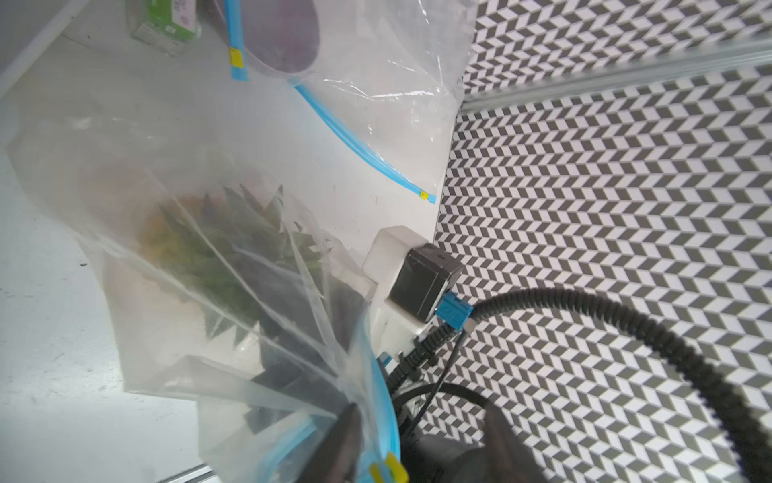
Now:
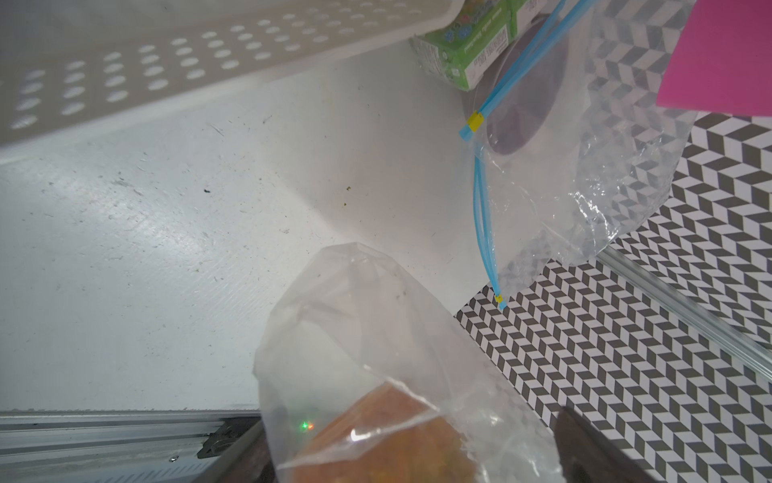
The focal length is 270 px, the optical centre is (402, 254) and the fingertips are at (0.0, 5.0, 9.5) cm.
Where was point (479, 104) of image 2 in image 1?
[228, 41]
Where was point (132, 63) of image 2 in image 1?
out of view
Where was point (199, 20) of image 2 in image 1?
out of view
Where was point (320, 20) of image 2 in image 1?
out of view
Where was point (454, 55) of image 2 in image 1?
[149, 14]
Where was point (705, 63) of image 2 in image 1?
out of view
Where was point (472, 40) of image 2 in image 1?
out of view
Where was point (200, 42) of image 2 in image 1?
out of view
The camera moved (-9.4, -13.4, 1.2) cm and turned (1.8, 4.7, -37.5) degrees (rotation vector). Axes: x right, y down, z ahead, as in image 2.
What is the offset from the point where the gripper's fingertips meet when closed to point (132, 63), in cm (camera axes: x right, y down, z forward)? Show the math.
In image 1: out of view, so can't triangulate
Depth by eye ≈ 13.1 cm
Right of the camera ≈ -13.2 cm
Down from the camera ≈ -8.7 cm
Offset = (right, down, depth) − fingertips = (-13.2, -8.7, 13.1) − (0.0, 5.0, 9.5) = (-13.2, -13.7, 3.6) cm
Between the fingers? no
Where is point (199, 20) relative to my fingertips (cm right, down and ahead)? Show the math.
In image 1: out of view, so can't triangulate
Depth by eye ≈ 15.4 cm
Right of the camera ≈ -11.7 cm
Down from the camera ≈ -12.5 cm
Offset = (right, down, depth) − fingertips = (-11.7, -12.5, 15.4) − (0.0, 5.0, 9.5) = (-11.7, -17.5, 5.9) cm
Between the fingers? no
